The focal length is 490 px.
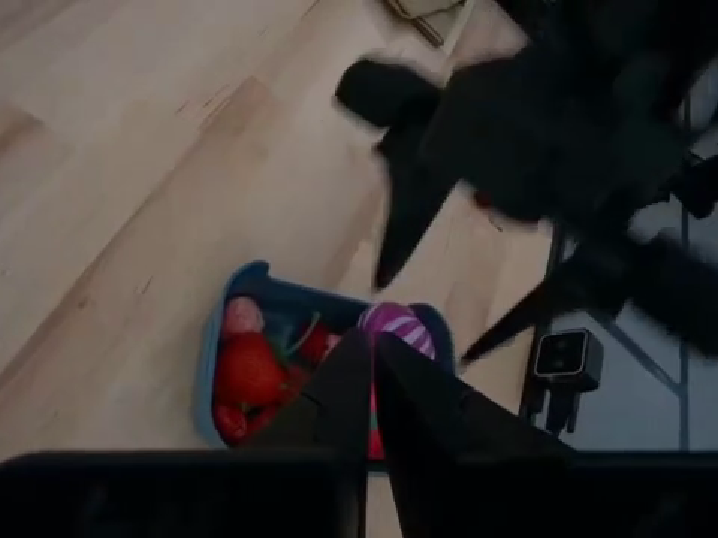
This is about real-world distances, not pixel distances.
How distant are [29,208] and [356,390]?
25.6 centimetres

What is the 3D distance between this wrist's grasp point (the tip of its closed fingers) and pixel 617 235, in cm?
13.2

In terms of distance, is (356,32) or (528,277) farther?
(528,277)

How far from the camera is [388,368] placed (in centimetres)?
8.8

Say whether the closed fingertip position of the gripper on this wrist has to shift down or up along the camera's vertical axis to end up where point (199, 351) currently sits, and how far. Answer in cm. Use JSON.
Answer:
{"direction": "down", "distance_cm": 2.9}

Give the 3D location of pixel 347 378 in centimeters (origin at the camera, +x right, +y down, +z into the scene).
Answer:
(-0.2, 1.8, 7.9)

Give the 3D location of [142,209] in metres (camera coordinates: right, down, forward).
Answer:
(-0.132, -0.036, 0.287)

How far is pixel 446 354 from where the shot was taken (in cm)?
31.2

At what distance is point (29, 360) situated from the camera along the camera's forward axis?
0.230 m

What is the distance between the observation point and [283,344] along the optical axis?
30.3 cm

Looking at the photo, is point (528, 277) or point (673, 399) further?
point (673, 399)

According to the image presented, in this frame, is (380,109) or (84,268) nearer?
(380,109)

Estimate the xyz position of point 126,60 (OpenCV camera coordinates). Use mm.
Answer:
(-155, -139, 312)

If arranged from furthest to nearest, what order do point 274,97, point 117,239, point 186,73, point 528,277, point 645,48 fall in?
1. point 528,277
2. point 274,97
3. point 186,73
4. point 117,239
5. point 645,48

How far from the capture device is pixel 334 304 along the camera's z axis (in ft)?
0.998

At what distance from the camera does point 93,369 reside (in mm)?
245

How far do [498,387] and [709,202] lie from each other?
57.3 centimetres

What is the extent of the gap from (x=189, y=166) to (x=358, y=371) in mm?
271

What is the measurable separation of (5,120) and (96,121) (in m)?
0.048

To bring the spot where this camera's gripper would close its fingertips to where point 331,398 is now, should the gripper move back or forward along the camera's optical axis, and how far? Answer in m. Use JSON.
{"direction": "back", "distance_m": 0.038}

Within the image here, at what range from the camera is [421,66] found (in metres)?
0.497

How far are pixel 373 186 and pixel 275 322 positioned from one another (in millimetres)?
156

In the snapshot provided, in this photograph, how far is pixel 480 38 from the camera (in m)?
0.585

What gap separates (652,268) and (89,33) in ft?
1.125

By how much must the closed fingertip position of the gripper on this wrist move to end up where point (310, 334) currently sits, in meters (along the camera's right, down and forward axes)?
(-0.034, 0.021, 0.197)

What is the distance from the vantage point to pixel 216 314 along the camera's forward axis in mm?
238

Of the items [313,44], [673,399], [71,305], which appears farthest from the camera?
[673,399]
